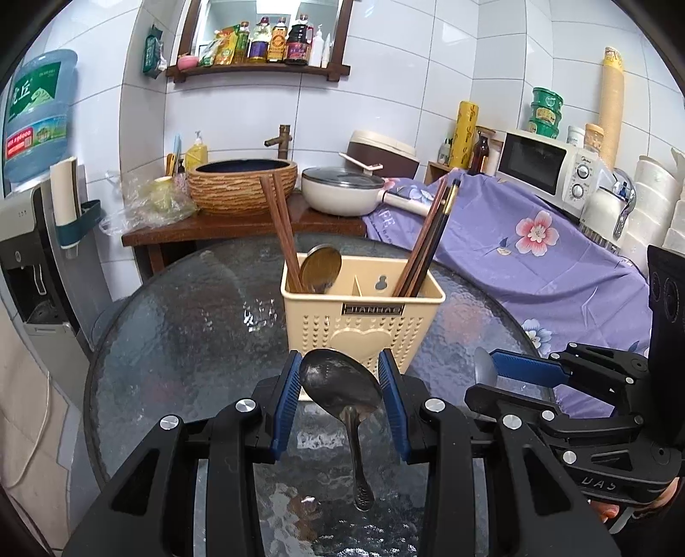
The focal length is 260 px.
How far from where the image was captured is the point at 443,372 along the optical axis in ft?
1.154

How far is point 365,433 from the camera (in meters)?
0.264

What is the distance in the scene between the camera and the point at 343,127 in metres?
1.022

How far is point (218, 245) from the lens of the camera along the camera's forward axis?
1.953 ft

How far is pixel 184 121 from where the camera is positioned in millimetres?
801

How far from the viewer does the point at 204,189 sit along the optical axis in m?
0.665

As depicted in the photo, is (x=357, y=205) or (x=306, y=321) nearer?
(x=306, y=321)

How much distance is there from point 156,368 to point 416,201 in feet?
2.641

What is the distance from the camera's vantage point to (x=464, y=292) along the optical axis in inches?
21.57

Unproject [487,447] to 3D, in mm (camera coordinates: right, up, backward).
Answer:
(45, -49, -60)

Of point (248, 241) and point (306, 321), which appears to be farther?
point (248, 241)

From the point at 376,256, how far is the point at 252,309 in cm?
34.2

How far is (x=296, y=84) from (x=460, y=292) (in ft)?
3.391

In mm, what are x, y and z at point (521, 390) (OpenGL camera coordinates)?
(283, -161, -321)

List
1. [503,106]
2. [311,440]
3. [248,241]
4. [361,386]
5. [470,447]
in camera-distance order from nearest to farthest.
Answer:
[470,447]
[361,386]
[311,440]
[248,241]
[503,106]

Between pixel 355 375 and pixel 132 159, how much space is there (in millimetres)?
973

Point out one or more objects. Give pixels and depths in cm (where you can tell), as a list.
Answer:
- dark steel spoon [340,385]: 11.0 cm
- round glass table [184,342]

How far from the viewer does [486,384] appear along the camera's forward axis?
0.126 metres
